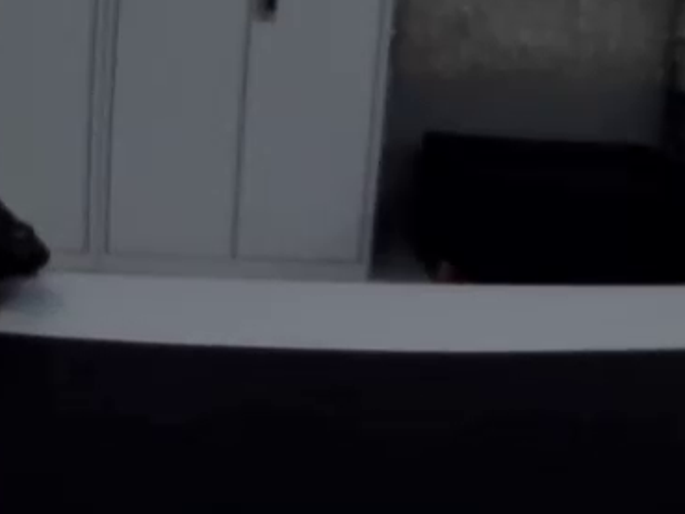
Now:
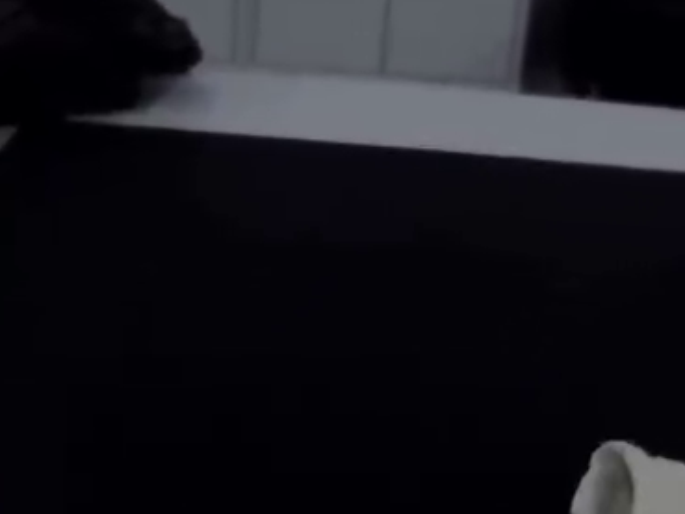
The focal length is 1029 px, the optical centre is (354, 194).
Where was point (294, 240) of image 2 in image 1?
[142, 445]
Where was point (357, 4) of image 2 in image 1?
[207, 187]
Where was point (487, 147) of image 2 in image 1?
[328, 341]
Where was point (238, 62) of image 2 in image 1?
[91, 251]
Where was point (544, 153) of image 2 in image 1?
[386, 343]
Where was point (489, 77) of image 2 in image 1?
[339, 258]
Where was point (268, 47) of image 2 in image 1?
[121, 233]
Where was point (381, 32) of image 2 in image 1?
[231, 214]
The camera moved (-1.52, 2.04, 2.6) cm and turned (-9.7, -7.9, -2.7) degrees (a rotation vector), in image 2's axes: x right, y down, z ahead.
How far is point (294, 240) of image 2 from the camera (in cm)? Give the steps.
Match in image 1: (142, 445)
Lens distortion: too large to triangulate
Depth by eye ≈ 68.3 cm
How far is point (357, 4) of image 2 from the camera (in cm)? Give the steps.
Match in image 1: (207, 187)
Lens distortion: small
Corrected for the turn = (207, 187) rotated by (9.7, 7.9, 2.7) degrees = (354, 8)
Parallax in y = 8 - 4 = 4 px, too small to triangulate
Depth by eye ≈ 355.2 cm
